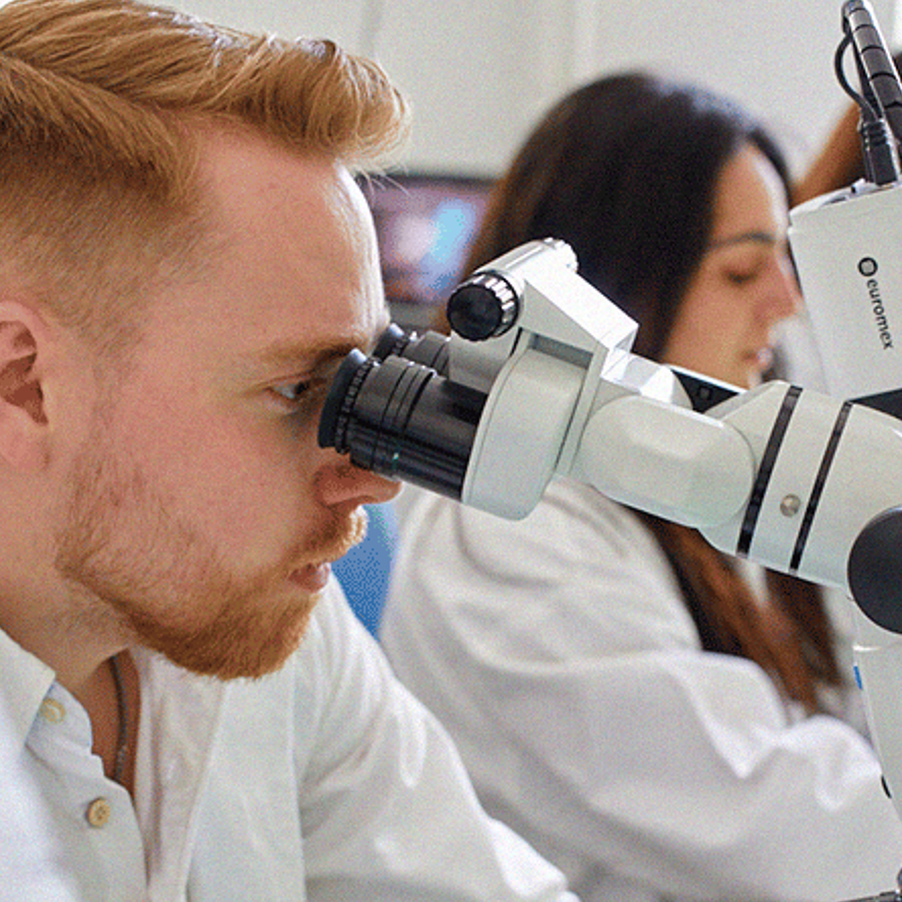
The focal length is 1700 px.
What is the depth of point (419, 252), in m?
3.793
